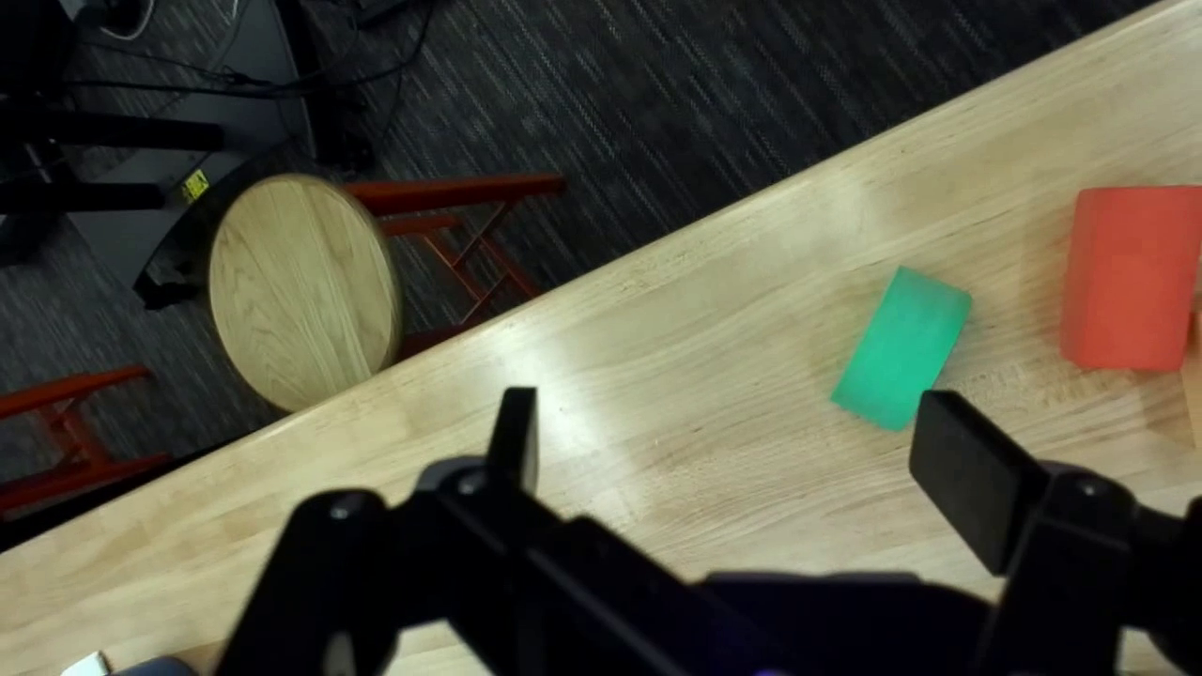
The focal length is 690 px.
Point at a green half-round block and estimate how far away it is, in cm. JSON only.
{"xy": [901, 347], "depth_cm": 32.3}
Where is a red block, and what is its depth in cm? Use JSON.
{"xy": [1131, 277], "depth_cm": 28.5}
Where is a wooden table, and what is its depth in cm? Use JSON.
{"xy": [658, 309], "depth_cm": 40.4}
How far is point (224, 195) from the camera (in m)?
1.697
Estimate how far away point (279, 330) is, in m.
0.939
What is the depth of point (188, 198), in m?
1.623
